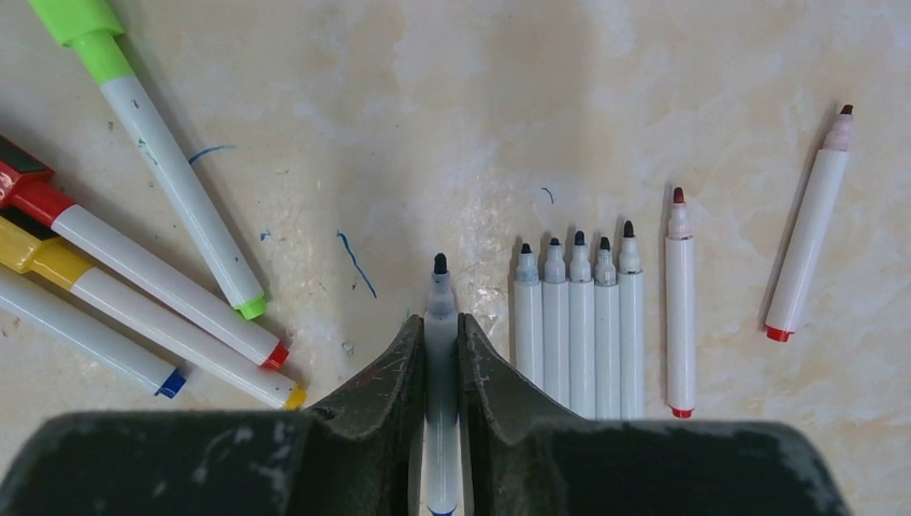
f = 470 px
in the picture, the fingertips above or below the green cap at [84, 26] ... below
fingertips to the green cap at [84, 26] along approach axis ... 3.5 cm
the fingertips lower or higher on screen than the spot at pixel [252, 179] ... lower
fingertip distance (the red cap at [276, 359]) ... 5.3 cm
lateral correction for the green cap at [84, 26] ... 8.6 cm to the left
